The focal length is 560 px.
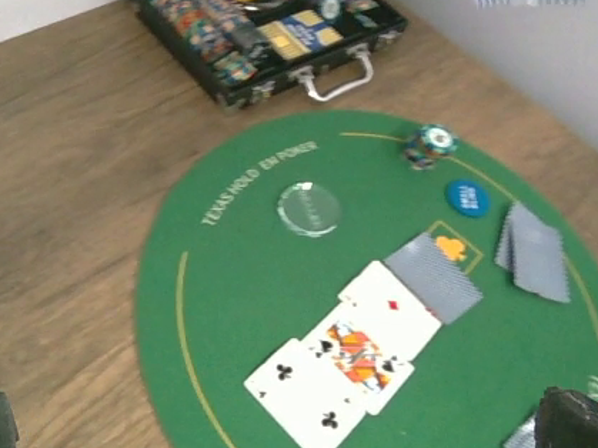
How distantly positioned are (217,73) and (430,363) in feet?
1.210

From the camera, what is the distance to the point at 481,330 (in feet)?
1.761

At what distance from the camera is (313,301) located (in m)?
0.508

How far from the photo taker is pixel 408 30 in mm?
782

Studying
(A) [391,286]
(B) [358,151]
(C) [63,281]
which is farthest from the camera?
(B) [358,151]

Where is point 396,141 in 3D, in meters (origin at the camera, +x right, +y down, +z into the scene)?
(0.111, -0.094, 0.649)

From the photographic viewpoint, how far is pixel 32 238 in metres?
0.475

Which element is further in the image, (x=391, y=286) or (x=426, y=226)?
(x=426, y=226)

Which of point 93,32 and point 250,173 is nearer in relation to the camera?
point 250,173

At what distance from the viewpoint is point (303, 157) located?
602 mm

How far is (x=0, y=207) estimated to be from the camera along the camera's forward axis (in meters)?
0.484

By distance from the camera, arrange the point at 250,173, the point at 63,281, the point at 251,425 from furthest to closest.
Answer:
the point at 250,173, the point at 63,281, the point at 251,425

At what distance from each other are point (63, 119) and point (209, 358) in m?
0.291

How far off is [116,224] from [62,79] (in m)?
0.195

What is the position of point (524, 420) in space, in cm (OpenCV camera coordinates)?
(19.6, 17.1, 49.6)

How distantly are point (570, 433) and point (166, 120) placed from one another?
0.552 metres

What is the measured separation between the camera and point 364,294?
0.523 meters

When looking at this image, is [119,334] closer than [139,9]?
Yes

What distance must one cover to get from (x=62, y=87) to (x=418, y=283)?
0.419 meters

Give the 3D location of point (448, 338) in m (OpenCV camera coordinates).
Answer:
(0.137, 0.106, 0.522)

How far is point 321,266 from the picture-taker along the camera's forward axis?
531mm

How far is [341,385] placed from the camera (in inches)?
18.44

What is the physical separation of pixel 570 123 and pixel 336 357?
53.8 cm
